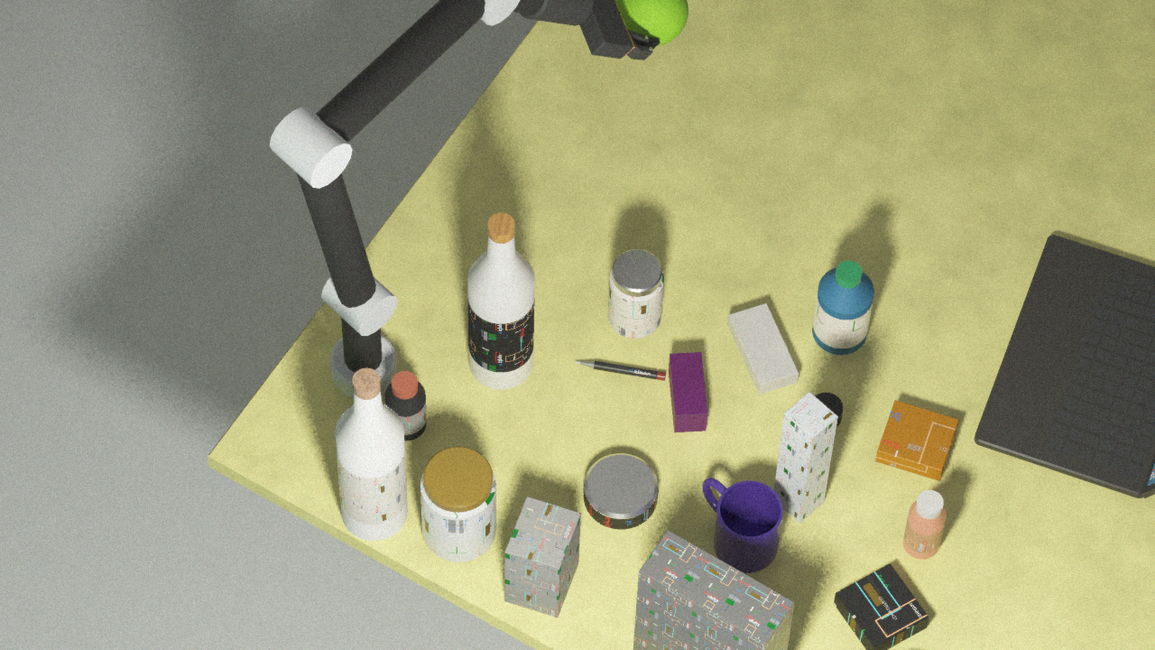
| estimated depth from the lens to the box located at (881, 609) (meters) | 4.08 |
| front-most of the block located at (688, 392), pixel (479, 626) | block located at (688, 392) |
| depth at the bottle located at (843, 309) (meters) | 4.20 |
